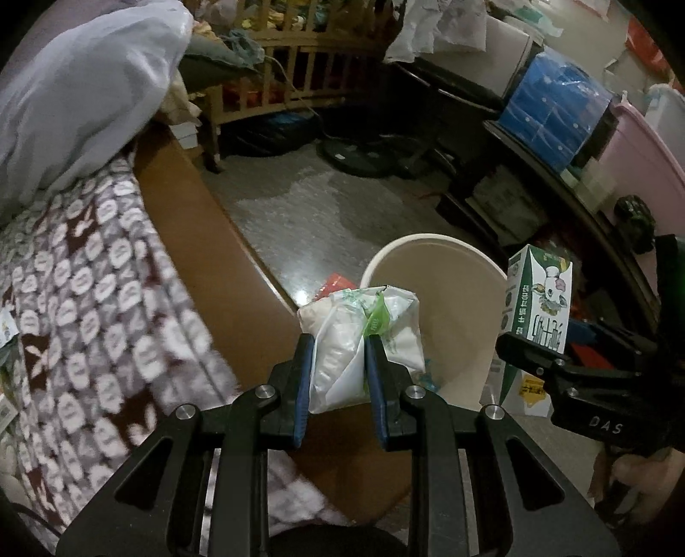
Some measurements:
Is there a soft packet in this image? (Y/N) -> Y
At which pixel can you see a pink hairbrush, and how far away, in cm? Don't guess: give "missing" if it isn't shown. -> missing
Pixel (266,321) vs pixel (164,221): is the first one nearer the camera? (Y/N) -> Y
